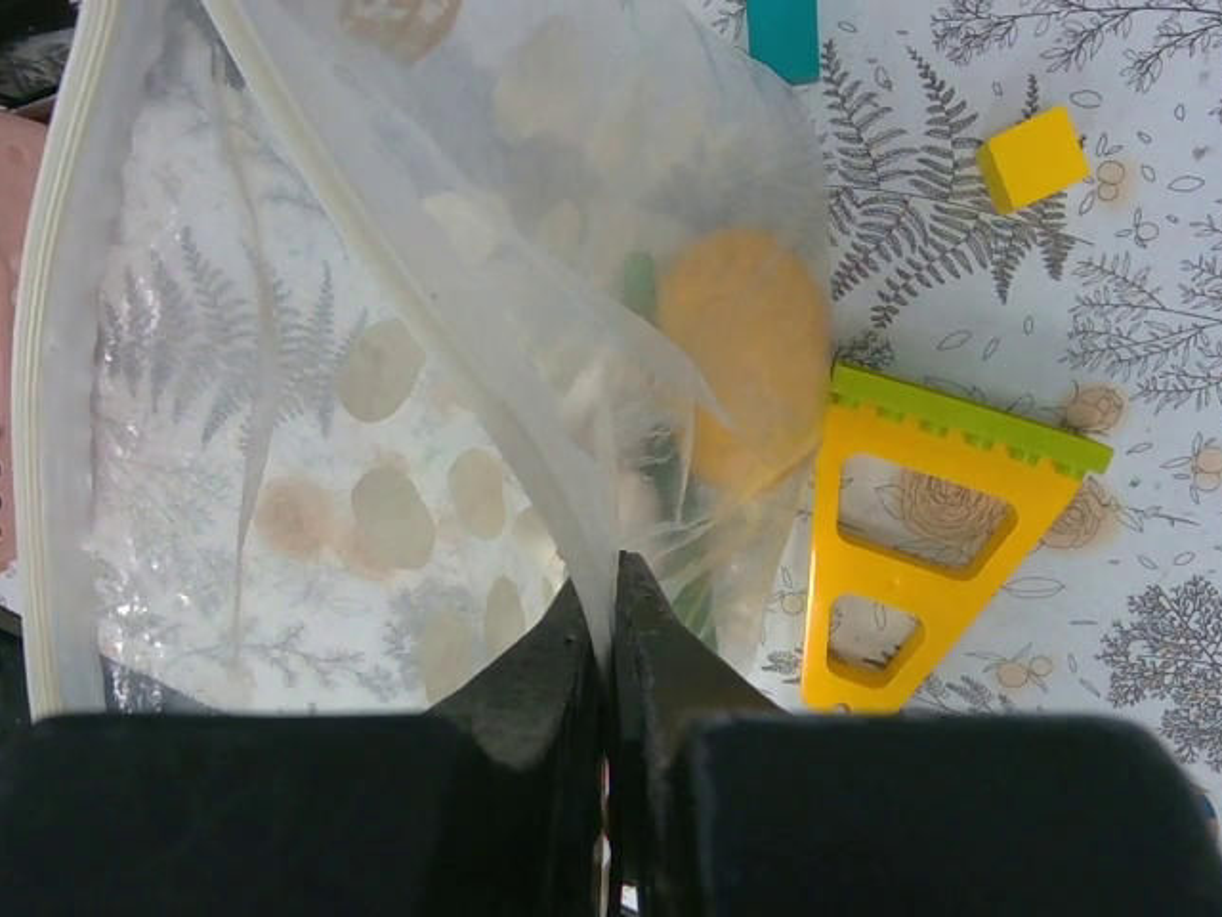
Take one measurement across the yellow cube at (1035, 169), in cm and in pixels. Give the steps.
Physical size ≈ 2.5 cm
Opposite edges: (1015, 126), (1047, 196)
Size in pixels = √((1047 - 1015)² + (196 - 126)²) = 77 px
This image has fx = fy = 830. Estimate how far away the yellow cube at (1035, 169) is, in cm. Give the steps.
Depth = focal length · physical size / size in pixels = 830 · 2.5 / 77 = 26.9 cm
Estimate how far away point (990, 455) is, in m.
0.297
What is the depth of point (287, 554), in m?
0.390
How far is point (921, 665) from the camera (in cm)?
32.3
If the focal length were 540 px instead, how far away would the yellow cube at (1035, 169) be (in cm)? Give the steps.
Depth = focal length · physical size / size in pixels = 540 · 2.5 / 77 = 17.5 cm
